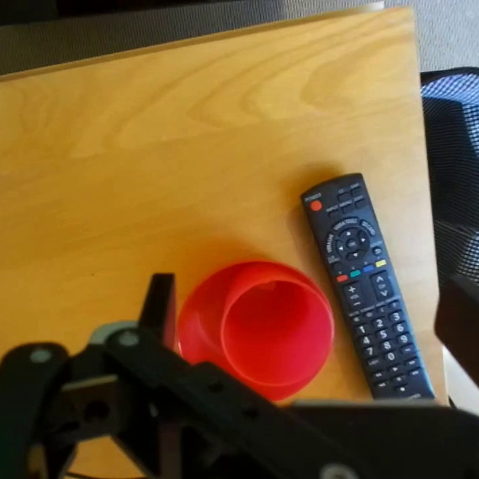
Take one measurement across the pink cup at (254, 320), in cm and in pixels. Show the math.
Physical size ~ 10.7 cm
Edges: (193, 292), (329, 356)
Size in the image = sqrt((329 - 193)**2 + (356 - 292)**2) = 150 px
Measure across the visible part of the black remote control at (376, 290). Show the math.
Physical size ~ 4.8 cm
Edges: (339, 303), (397, 284)
Size in the image = sqrt((397 - 339)**2 + (303 - 284)**2) = 61 px
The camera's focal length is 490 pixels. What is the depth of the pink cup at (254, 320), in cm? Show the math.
Depth = focal length * physical size / size in the image = 490 * 10.7 / 150 = 35.0 cm
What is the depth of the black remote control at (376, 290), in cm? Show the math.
Depth = focal length * physical size / size in the image = 490 * 4.8 / 61 = 38.6 cm
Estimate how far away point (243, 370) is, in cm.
33.9
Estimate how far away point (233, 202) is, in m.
0.395
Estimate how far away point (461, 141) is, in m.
0.771
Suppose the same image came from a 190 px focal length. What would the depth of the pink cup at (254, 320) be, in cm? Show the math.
Depth = focal length * physical size / size in the image = 190 * 10.7 / 150 = 13.6 cm
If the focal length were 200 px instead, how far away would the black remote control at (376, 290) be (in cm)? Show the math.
Depth = focal length * physical size / size in the image = 200 * 4.8 / 61 = 15.7 cm
